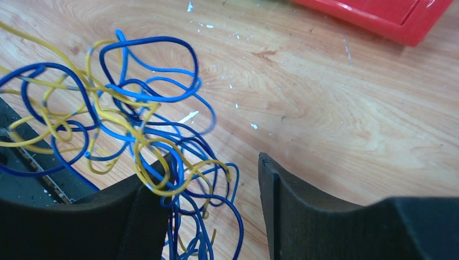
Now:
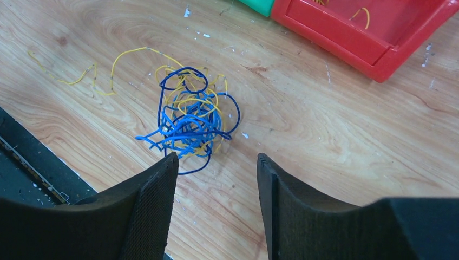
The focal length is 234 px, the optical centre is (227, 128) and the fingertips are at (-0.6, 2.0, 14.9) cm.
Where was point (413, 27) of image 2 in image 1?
out of view
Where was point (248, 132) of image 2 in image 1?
[257, 122]
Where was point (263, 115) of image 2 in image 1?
[273, 101]
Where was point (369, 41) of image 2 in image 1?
out of view
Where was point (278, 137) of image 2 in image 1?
[292, 125]
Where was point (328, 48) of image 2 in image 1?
[344, 17]
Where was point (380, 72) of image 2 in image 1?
[412, 32]
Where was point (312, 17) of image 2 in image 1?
out of view
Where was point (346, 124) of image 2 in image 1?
[374, 104]
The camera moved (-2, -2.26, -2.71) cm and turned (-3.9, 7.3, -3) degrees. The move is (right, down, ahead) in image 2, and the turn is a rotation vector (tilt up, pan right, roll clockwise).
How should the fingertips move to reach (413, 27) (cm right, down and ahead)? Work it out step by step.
In image 1: out of view, so can't triangulate
Depth by eye ≈ 18.5 cm
Right of the camera ≈ 15.0 cm
Down from the camera ≈ -8.1 cm
Offset = (right, down, depth) - fingertips = (15.0, -8.1, 18.5) - (-0.6, 2.0, 14.9) = (15.6, -10.1, 3.6) cm
Between the fingers? no
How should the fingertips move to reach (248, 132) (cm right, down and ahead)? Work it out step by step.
In image 1: (257, 122)
Lens distortion: small
With the camera's turn undone = (257, 122) rotated by (3.9, -7.3, 3) degrees = (228, 107)
Parallax in y = 107 - 132 = -25 px
Pixels from centre = 107 - 128 = -21 px
Depth = (focal length · move down - pixels from centre · move ahead) / parallax = (234 · (-2.26) - (-21) · (-2.71)) / (-25) = (-528.84 - 56.91) / (-25) = -585.75 / (-25) = 23.4 cm
Right of the camera = (x - centre x) · depth / focal length = (248 - 227) · 23.4 / 234 = 2.1 cm
Down from the camera = (y - centre y) · depth / focal length = (132 - 128) · 23.4 / 234 = 0.4 cm
Offset = (right, down, depth) - fingertips = (2.1, 0.4, 23.4) - (-0.6, 2.0, 14.9) = (2.7, -1.6, 8.5) cm
Between the fingers? no
